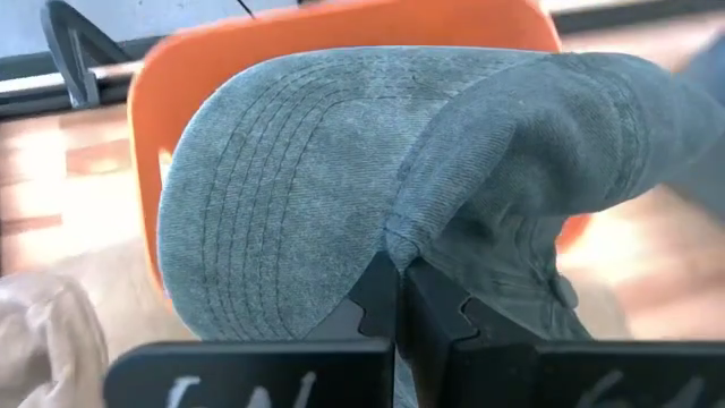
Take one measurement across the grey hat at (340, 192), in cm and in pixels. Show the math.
Actual size ≈ 16.5 cm
Endpoints: (162, 193), (642, 192)
Apparent size = √((642 - 162)² + (193 - 192)²) = 480 px
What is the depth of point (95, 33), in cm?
35.6
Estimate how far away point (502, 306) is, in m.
0.117
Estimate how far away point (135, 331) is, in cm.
27.7
